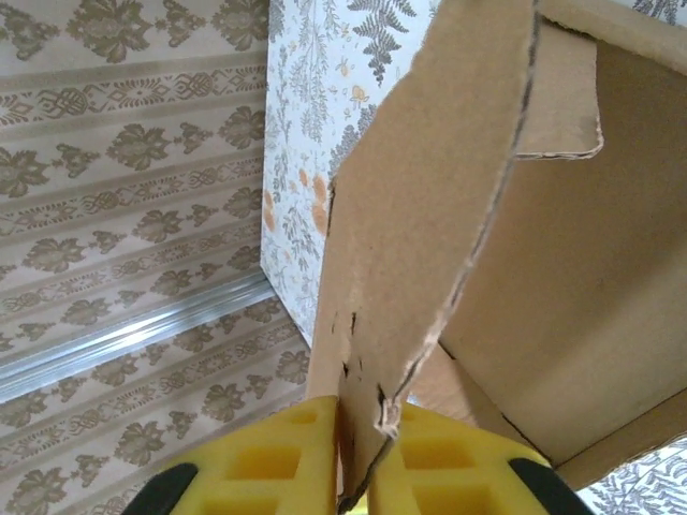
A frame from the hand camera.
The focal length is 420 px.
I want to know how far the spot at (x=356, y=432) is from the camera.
About 74 millimeters.
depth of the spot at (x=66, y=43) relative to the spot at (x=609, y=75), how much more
Estimated 202 millimeters.
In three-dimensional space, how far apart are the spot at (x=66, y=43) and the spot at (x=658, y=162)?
My estimate is 480 millimeters.
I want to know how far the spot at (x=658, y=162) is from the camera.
The depth is 183 millimeters.
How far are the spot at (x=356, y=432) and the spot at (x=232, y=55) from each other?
It comes to 507 millimeters.
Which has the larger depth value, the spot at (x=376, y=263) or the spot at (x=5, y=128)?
The spot at (x=5, y=128).
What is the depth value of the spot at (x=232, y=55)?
It's about 485 millimeters away.
